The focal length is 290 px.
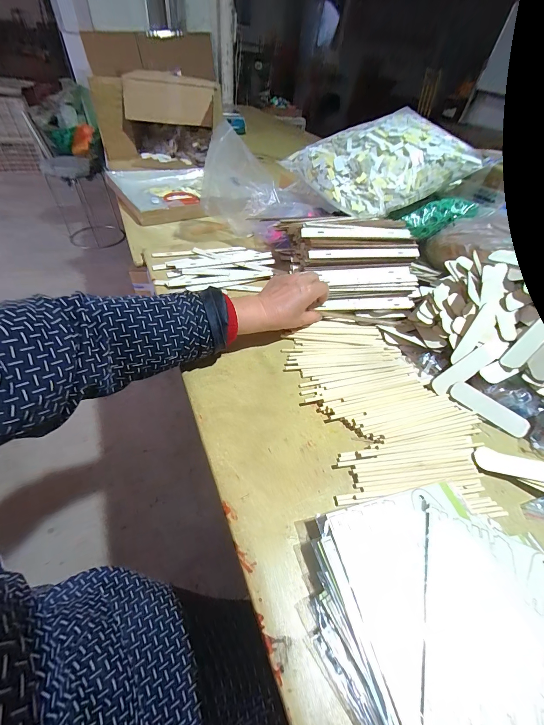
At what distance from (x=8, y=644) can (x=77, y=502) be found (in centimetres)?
95.1

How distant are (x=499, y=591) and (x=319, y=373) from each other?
0.28 metres

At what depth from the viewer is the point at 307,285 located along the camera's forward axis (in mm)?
419

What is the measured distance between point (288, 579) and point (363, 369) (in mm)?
276

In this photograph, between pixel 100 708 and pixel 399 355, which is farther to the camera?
pixel 399 355

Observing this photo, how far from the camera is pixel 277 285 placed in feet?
1.38

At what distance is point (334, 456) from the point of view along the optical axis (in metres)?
0.34

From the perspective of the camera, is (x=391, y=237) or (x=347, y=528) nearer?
(x=347, y=528)

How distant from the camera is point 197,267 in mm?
550

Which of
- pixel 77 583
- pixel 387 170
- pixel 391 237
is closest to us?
pixel 77 583

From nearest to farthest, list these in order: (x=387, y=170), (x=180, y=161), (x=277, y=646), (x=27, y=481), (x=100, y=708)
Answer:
(x=277, y=646) < (x=100, y=708) < (x=387, y=170) < (x=27, y=481) < (x=180, y=161)

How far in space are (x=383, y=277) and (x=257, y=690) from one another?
60.7 cm

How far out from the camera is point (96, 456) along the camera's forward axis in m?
1.01

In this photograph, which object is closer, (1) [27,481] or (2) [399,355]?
(2) [399,355]

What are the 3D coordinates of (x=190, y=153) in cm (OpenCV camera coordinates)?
(-29.5, -75.8, 104.1)

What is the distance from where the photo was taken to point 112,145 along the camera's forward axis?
0.95m

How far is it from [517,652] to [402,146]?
0.75 m

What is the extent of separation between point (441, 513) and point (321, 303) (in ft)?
1.11

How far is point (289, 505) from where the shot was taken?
299mm

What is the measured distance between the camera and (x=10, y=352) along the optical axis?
0.22m

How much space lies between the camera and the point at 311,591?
0.822ft

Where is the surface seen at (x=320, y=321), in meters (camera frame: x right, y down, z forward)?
(0.082, -0.069, 0.486)

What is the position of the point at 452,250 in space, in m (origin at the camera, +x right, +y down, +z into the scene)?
(0.374, -0.232, 0.594)
